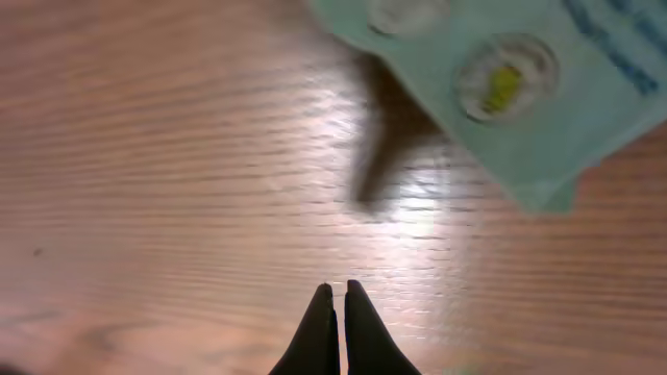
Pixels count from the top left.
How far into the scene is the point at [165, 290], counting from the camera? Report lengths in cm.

17.1cm

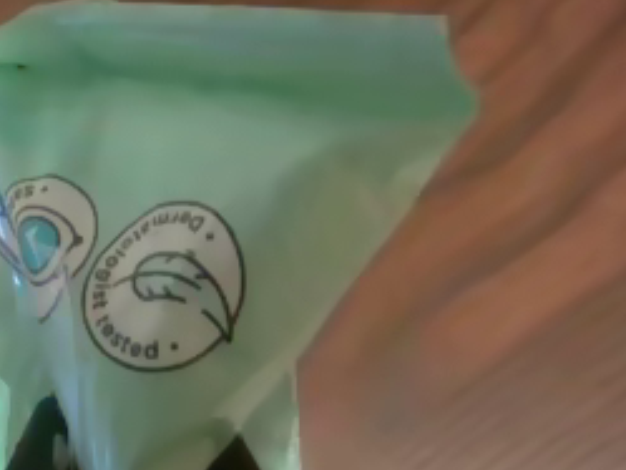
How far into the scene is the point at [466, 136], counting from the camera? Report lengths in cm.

22.5cm

